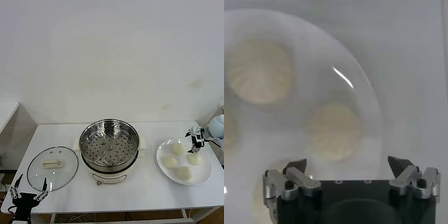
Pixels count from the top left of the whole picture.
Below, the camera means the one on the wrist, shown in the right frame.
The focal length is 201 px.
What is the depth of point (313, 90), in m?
0.290
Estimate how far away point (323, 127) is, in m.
0.296
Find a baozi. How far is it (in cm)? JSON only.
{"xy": [335, 131], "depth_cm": 30.1}
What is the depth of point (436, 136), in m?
0.397
